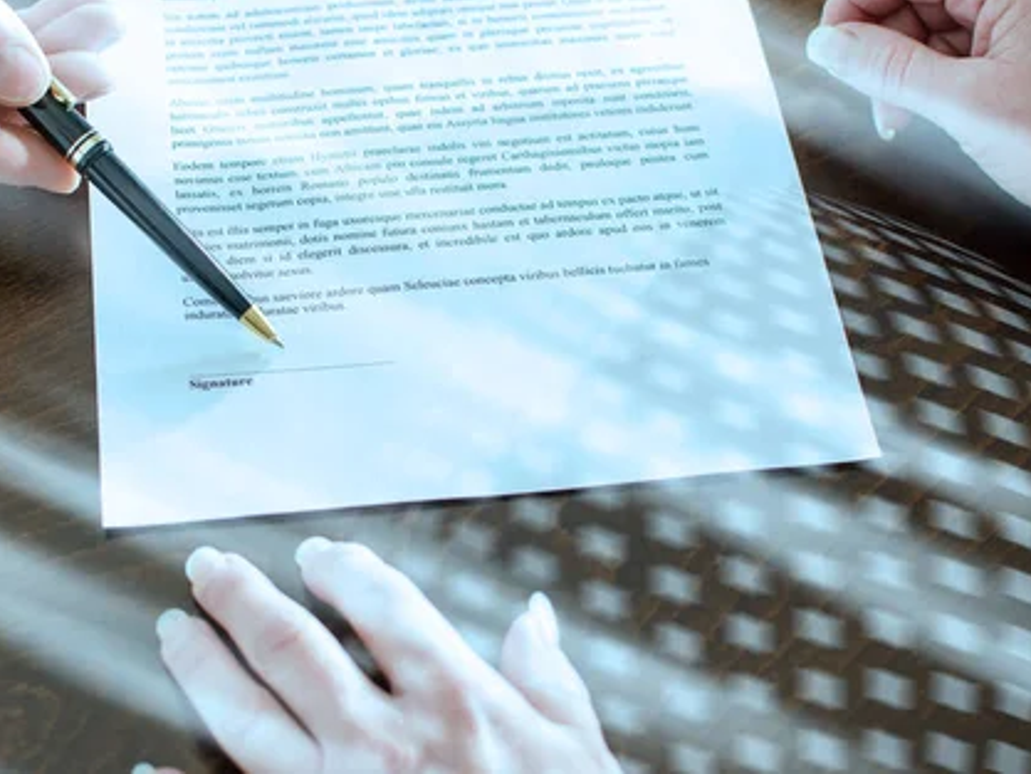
Q1. What distance separates the spot at [963, 322] from the camera? (in mm) Digits only.
A1. 449

Q2. Give the depth of the fountain pen at [137, 201] relative to the camera. (in mm) Digits only.
A2. 446

Q3. Estimate how far the spot at [963, 322] lies from the fountain pen at [137, 201] in the physical scene. (in mm) Digits only.
A3. 220

Q4. The spot at [315, 105] and the spot at [720, 463]: distance? (in mm) Digits only.
A4. 150

Q5. distance camera the spot at [720, 463]
(in mm) Digits only.
A5. 431

